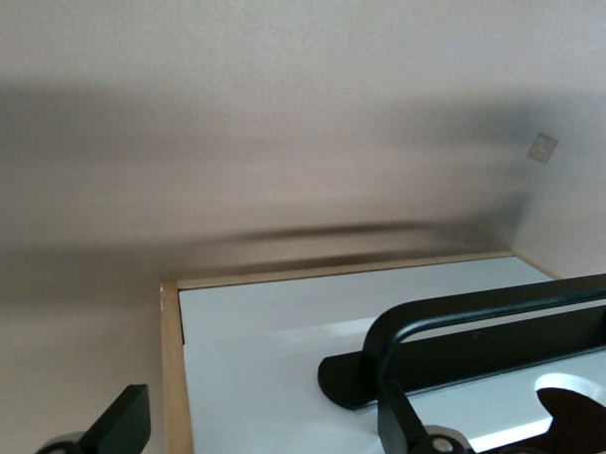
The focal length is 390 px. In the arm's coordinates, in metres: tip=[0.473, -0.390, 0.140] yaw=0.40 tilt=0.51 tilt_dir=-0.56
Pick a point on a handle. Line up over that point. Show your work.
Handle: pixel (466, 339)
Where the gripper would land: (213, 237)
Error right in the image ≈ 0.125 m
Error up in the image ≈ -0.027 m
Image right, in the arm's axes = (cos(yaw), sin(yaw)) = (cos(0.40), sin(0.40)) = (0.921, 0.389)
Image up, in the arm's axes = (-sin(yaw), cos(yaw)) = (-0.389, 0.921)
Move = error right × image right + error up × image up = 0.125 × (0.921, 0.389) + (-0.027) × (-0.389, 0.921) = (0.126, 0.024) m
New position = tip + move = (0.473, -0.390) + (0.126, 0.024) = (0.599, -0.366) m
Distance to move = √(0.126² + 0.024²) = 0.128 m
Lined up already (within 0.02 m)? 0.128 ≥ 0.02, so no
